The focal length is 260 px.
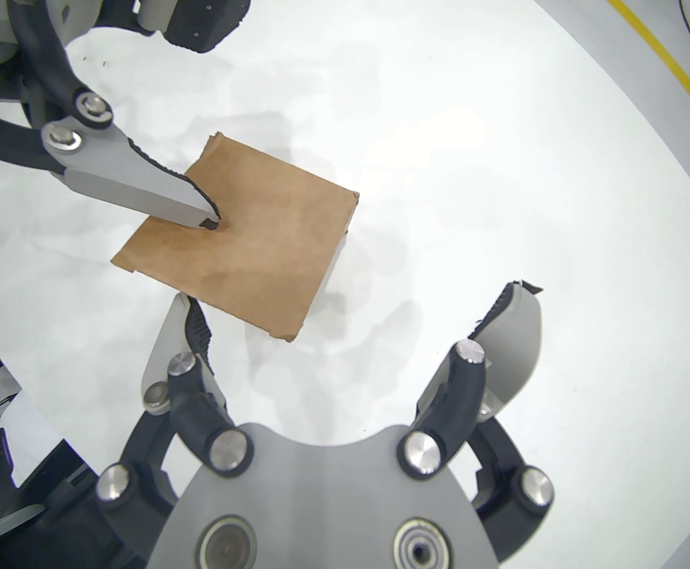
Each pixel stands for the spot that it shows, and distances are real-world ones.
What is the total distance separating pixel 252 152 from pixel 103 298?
0.616 ft

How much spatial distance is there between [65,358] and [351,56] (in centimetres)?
35.6

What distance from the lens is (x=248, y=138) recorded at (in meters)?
0.212

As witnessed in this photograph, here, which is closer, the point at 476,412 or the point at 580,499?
the point at 476,412

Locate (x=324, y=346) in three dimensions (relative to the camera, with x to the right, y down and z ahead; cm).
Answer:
(-0.6, 6.0, 20.8)

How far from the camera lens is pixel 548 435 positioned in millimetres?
208

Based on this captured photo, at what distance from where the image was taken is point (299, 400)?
207 mm

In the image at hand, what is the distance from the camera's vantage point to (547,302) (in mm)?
211

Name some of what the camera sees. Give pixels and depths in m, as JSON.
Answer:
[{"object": "tabletop", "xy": [485, 161], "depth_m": 0.214}, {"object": "carton", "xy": [260, 242], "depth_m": 0.115}]

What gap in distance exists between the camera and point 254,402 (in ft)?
0.679

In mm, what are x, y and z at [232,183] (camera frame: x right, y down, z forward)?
(-47, -42, 122)

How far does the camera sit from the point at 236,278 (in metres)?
0.108

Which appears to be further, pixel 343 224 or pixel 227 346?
pixel 227 346

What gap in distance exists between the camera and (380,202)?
0.694 feet

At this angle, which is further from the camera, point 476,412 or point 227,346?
point 227,346

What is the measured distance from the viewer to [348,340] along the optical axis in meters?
0.209

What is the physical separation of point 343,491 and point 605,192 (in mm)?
324

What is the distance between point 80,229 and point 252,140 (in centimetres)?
16.3
